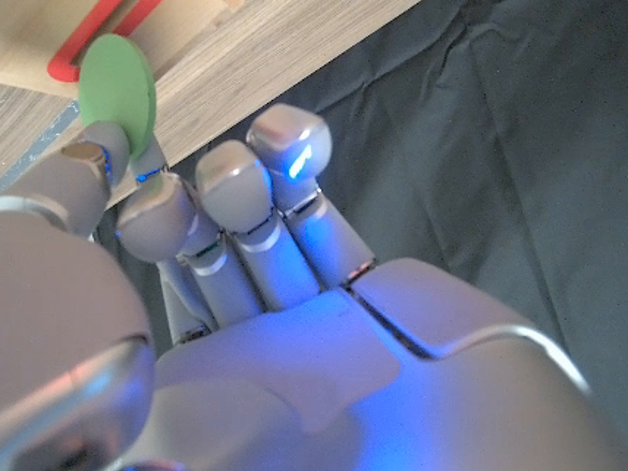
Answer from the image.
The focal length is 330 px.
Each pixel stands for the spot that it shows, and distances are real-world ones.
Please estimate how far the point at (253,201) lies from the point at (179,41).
0.115 metres.

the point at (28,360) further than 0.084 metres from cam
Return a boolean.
False

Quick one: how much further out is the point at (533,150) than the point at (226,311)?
0.343 metres.

